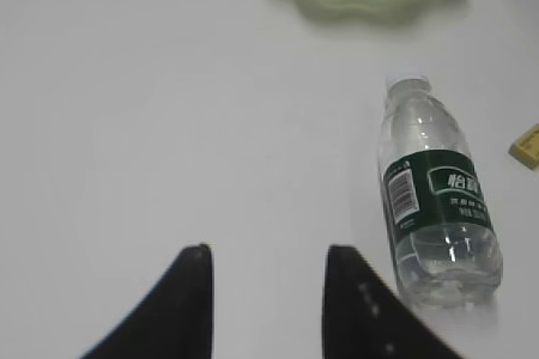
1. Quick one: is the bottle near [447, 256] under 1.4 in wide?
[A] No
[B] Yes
[A]
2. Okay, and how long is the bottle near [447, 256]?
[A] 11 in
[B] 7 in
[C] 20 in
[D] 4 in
[B]
